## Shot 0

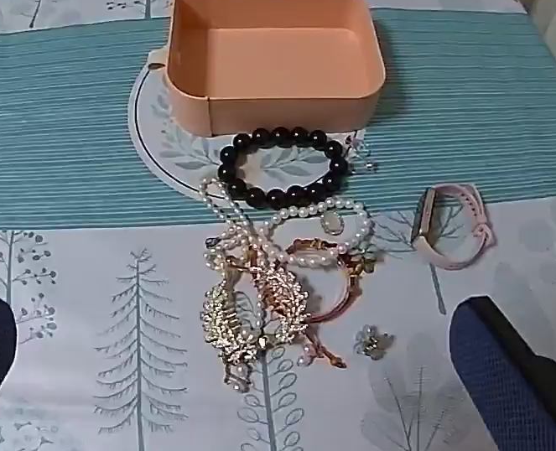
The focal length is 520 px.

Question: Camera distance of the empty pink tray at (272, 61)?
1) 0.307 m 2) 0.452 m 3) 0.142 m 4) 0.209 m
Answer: 2

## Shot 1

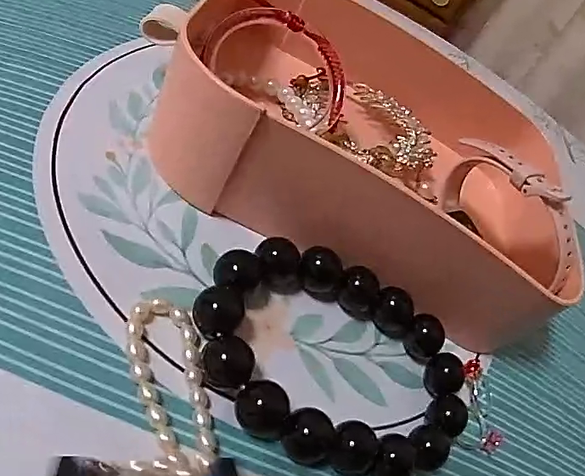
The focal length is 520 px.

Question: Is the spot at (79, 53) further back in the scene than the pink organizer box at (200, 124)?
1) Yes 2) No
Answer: 1

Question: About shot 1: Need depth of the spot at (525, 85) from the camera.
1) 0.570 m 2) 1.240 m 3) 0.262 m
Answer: 1

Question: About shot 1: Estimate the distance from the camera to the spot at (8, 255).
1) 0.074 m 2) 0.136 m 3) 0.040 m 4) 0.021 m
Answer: 2

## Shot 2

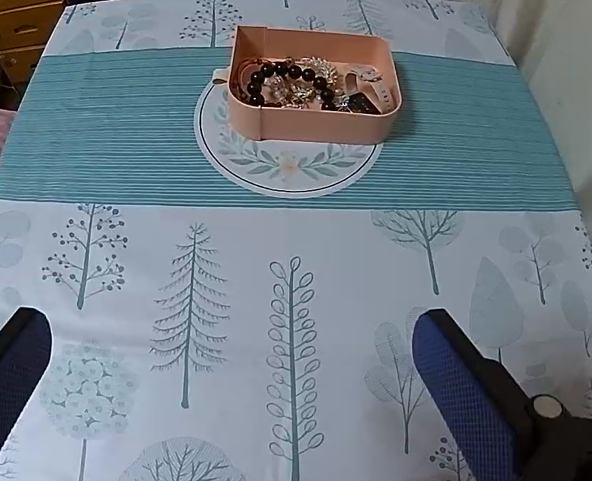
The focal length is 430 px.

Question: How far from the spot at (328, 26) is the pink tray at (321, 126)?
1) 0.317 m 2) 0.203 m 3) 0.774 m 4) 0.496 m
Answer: 2

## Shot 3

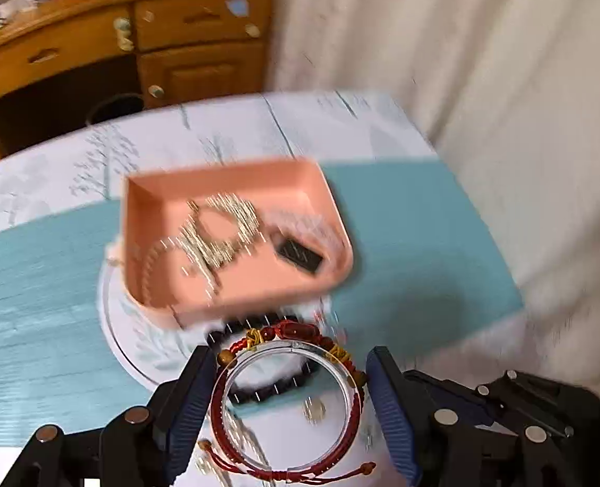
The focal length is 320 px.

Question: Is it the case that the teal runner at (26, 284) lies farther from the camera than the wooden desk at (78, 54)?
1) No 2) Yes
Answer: 1

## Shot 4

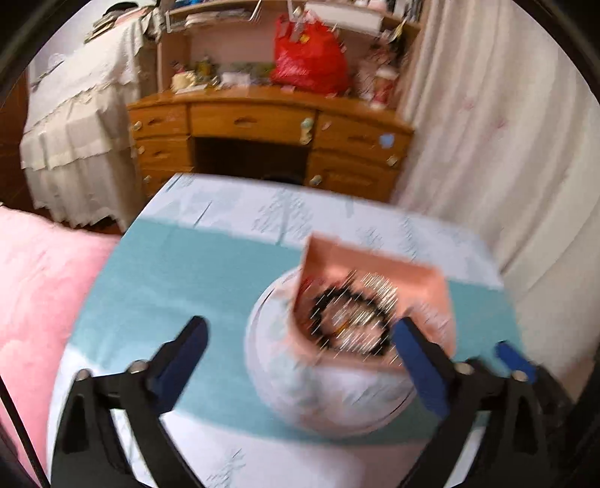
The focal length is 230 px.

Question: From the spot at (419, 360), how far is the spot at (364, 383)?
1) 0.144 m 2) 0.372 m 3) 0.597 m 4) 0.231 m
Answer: 1

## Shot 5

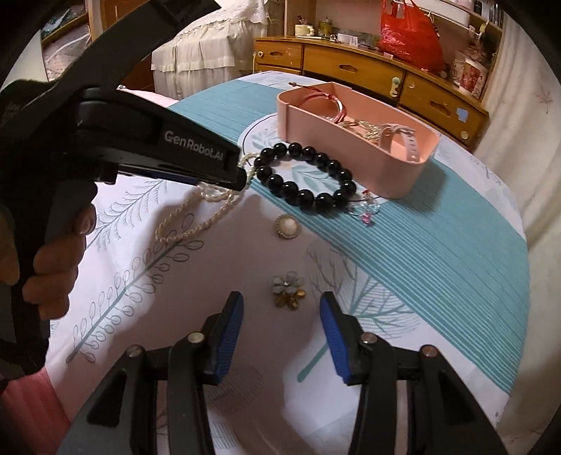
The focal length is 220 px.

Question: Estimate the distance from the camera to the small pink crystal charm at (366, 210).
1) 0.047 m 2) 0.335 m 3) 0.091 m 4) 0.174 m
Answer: 4

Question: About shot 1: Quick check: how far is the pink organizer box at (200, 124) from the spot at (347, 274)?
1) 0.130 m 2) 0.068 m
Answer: 2

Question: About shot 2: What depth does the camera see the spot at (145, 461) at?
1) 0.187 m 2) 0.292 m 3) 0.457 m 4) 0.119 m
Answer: 2

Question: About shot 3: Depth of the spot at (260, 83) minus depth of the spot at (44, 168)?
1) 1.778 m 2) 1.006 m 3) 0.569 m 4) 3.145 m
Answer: 3

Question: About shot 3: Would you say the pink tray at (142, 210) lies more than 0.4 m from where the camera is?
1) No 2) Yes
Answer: 1

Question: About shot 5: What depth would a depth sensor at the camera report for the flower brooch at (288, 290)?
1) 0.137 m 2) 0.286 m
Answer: 1

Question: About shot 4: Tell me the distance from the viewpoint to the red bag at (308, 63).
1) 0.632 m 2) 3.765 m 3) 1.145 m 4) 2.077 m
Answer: 1

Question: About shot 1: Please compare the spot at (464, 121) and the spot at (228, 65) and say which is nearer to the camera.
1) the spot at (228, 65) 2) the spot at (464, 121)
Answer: 1

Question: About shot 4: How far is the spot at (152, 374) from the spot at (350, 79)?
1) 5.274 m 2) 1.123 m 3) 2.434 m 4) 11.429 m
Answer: 2

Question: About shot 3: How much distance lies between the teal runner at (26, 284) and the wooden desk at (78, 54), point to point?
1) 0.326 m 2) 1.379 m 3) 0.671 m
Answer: 3

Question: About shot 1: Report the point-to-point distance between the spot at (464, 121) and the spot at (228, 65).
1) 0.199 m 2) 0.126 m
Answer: 2

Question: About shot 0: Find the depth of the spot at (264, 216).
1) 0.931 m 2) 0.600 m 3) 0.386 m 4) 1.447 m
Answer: 3

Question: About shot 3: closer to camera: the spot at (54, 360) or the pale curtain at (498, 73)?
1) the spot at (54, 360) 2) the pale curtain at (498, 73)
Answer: 1

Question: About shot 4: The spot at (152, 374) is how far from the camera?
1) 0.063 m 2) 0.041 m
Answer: 1

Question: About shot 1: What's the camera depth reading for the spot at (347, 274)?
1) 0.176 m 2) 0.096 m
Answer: 1

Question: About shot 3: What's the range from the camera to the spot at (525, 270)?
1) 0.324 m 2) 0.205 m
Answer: 1

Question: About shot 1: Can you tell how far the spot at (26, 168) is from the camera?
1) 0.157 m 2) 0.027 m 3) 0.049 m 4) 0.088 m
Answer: 1

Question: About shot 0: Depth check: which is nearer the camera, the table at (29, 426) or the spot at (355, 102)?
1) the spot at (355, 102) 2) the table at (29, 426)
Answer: 2

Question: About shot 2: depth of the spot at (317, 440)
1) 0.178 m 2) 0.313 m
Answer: 2

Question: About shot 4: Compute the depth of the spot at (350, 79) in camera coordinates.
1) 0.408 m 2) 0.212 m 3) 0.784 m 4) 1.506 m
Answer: 3

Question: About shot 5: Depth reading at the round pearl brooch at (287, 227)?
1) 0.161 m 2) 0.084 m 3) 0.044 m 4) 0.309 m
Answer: 1

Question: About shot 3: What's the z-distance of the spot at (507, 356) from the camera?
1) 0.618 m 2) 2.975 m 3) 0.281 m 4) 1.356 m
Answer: 3

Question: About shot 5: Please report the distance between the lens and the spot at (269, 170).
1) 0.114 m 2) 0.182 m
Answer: 2

